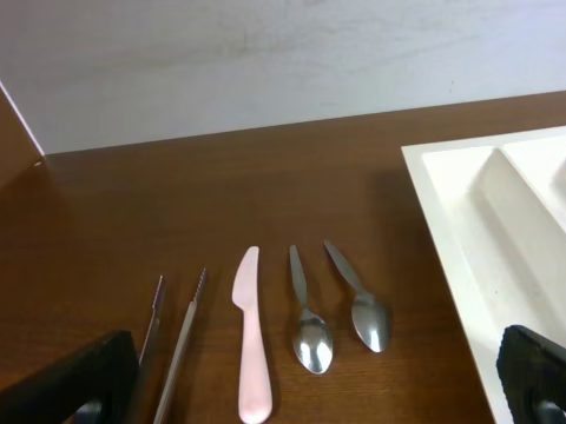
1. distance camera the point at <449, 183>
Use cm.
37.6 cm.
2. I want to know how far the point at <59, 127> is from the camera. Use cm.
67.6 cm.
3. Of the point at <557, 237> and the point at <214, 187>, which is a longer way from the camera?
The point at <214, 187>.
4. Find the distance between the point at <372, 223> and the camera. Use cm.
37.8 cm.
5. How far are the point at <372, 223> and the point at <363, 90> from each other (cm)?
28.4 cm.
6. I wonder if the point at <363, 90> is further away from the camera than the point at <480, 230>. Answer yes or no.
Yes.
